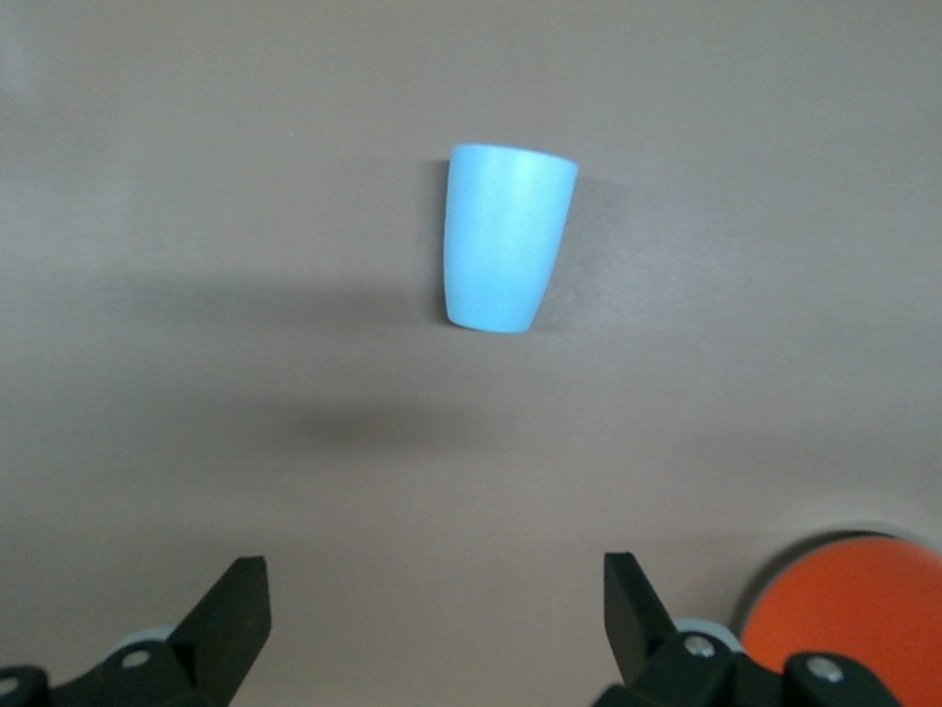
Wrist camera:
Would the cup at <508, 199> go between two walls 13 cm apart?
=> yes
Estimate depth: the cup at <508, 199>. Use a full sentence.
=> The z-distance from the camera to the cup at <508, 199> is 12.4 in.
